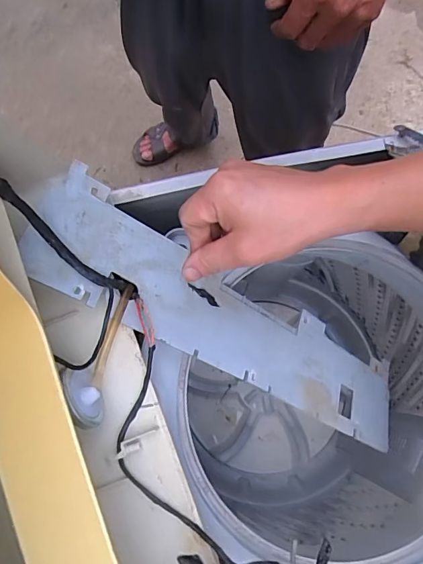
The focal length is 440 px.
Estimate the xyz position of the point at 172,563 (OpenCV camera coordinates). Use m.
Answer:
(-0.034, 0.244, 0.380)

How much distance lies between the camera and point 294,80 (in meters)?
0.555

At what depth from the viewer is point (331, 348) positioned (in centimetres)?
55.5

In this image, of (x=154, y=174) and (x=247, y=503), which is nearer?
(x=247, y=503)

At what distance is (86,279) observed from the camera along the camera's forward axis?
386 mm

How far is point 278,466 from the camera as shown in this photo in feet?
2.731

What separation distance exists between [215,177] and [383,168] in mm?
121

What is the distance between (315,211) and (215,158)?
3.583 feet

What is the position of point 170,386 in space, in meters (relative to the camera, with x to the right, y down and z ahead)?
(-0.044, 0.111, 0.467)

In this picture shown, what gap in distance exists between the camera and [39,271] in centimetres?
37.0

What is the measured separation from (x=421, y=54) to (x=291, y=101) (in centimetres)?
119.3

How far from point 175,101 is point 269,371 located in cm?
54.7

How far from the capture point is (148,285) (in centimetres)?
42.2

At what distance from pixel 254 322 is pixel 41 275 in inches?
8.90

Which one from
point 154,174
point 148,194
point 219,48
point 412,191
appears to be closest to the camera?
point 412,191

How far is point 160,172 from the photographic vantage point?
1.329 m

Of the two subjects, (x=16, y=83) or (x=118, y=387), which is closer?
(x=118, y=387)

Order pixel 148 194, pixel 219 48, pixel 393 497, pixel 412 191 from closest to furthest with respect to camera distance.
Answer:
pixel 412 191 < pixel 148 194 < pixel 219 48 < pixel 393 497

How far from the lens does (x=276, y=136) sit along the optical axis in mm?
698

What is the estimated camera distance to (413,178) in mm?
304

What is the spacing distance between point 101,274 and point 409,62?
1519 mm

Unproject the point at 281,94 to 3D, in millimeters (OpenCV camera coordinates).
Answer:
(95, -253, 591)

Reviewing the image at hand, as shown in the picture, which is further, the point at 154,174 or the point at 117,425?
the point at 154,174
